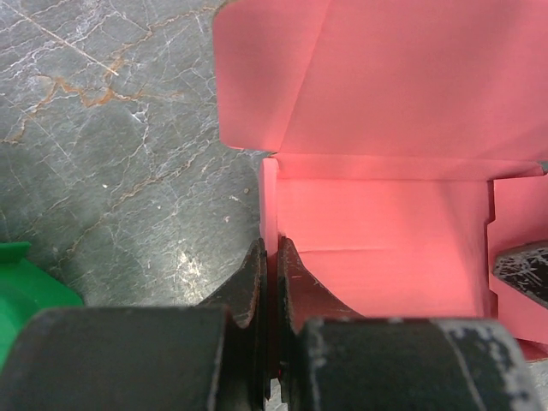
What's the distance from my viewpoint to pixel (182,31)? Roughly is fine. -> 17 cm.
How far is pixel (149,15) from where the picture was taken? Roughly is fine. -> 17 cm.
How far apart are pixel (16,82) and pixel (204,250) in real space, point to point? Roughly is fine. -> 13 cm.
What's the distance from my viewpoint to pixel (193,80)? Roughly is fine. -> 17 cm.
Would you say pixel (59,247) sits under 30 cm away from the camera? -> Yes.
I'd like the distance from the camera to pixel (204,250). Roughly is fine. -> 17 cm.
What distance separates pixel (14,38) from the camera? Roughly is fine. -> 17 cm.
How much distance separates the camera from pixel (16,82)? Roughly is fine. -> 17 cm.
